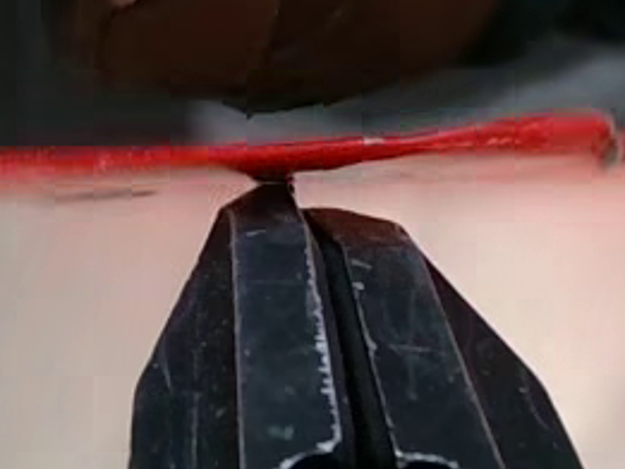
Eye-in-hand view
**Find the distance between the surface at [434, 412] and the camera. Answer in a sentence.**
Relative to the camera, the surface at [434, 412] sits at a depth of 6.4 cm.

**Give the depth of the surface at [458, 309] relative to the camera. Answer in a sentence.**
Relative to the camera, the surface at [458, 309] sits at a depth of 7.5 cm.

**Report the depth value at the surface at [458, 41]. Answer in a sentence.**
The distance between the camera and the surface at [458, 41] comes out to 13.3 cm.

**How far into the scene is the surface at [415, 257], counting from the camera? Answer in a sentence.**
The estimated depth of the surface at [415, 257] from the camera is 7.8 cm.

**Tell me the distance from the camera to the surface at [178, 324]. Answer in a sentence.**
In camera coordinates, the surface at [178, 324] has a depth of 7.4 cm.

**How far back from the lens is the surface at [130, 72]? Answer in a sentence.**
In this image, the depth of the surface at [130, 72] is roughly 12.6 cm.

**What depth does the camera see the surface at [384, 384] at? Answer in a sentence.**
Measured from the camera, the surface at [384, 384] is 6.6 cm away.

